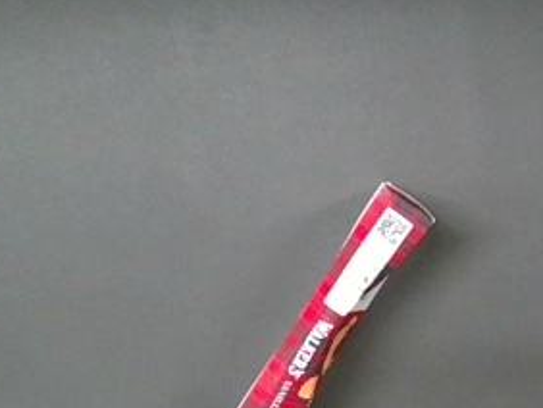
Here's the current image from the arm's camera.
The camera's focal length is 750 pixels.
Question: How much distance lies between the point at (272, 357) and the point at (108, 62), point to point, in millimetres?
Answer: 242mm

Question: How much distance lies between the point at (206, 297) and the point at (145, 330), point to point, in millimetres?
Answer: 54mm

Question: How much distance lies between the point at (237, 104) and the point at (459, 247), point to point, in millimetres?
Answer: 191mm

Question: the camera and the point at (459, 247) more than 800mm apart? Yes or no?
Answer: no

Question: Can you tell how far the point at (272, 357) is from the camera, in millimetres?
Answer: 547mm

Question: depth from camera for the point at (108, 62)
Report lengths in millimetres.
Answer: 583mm

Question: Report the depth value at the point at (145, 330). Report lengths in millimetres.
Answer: 584mm

